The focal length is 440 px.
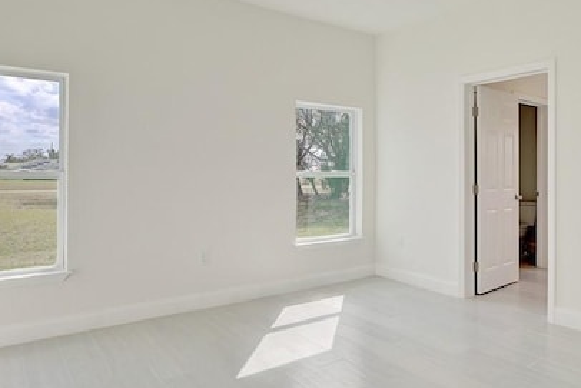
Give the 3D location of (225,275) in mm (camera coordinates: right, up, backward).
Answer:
(-580, -748, -4270)

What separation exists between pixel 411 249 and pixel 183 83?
9.39ft

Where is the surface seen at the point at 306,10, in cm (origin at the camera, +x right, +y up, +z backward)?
(18, 183, -436)

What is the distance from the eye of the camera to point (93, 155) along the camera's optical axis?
365 cm

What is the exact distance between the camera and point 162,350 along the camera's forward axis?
10.6 ft

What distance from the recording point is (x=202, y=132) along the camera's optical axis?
4090 millimetres

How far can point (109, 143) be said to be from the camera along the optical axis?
12.1 ft

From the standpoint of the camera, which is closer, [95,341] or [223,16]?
[95,341]

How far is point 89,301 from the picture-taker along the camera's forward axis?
3688 millimetres

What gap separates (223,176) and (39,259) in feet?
5.05

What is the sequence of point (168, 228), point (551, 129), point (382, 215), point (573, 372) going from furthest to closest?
point (382, 215) → point (168, 228) → point (551, 129) → point (573, 372)

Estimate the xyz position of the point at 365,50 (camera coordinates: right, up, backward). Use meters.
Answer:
(0.89, 1.68, -5.06)

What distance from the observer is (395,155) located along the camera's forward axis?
16.2 feet

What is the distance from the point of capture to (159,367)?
2966 mm

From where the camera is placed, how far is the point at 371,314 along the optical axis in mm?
3828

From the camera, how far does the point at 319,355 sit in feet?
9.88

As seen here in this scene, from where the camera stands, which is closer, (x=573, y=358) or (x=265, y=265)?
(x=573, y=358)

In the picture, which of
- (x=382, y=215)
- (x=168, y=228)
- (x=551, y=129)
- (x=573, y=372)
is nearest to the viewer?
(x=573, y=372)

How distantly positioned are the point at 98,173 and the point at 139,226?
532 mm

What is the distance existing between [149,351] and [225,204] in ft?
4.77

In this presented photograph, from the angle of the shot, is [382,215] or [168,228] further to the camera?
[382,215]

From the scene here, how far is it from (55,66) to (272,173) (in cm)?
200

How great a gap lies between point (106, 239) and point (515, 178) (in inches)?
162
